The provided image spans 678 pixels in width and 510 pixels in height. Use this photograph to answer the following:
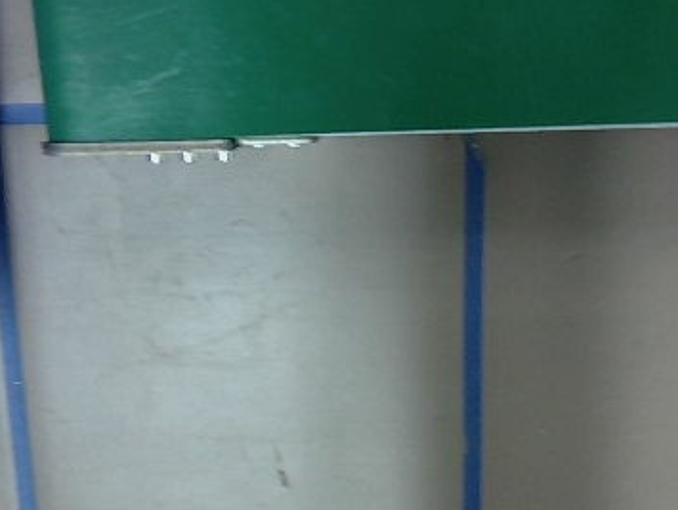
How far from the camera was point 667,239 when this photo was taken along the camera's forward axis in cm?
44.5

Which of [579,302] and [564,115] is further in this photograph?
[579,302]

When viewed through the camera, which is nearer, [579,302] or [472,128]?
[472,128]

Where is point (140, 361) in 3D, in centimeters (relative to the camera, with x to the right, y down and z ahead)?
(-10.3, 5.6, 46.6)

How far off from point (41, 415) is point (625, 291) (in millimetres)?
312

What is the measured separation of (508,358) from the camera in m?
0.460

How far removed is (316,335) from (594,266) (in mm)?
148

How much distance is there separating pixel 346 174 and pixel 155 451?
0.180m

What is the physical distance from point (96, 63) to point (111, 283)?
0.133 meters

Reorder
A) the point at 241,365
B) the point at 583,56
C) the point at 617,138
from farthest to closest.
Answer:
the point at 241,365
the point at 617,138
the point at 583,56

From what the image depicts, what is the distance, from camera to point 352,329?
459 mm

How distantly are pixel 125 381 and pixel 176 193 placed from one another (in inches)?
4.07

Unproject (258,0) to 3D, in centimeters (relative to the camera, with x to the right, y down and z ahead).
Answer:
(-3.2, -10.1, 35.7)

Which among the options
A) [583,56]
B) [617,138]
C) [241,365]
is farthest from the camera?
[241,365]

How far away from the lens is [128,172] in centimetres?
44.5

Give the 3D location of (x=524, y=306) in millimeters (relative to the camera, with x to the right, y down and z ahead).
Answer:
(96, 27, 454)

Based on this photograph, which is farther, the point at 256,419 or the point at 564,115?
the point at 256,419

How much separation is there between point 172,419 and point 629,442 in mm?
244

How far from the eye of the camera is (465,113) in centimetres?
36.3

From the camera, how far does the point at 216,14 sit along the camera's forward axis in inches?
14.10

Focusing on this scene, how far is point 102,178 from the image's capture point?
1.465 feet

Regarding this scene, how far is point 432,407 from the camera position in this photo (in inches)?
18.38

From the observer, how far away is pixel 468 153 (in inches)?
17.27
